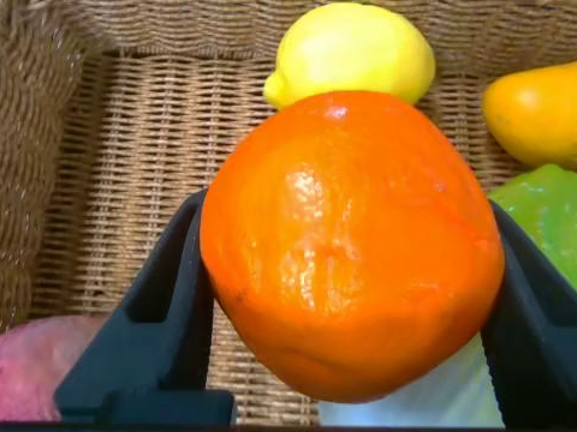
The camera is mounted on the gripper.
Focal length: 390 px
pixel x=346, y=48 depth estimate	0.18 m
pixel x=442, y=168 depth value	0.08 m
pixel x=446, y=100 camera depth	0.24 m
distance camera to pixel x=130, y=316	0.08 m
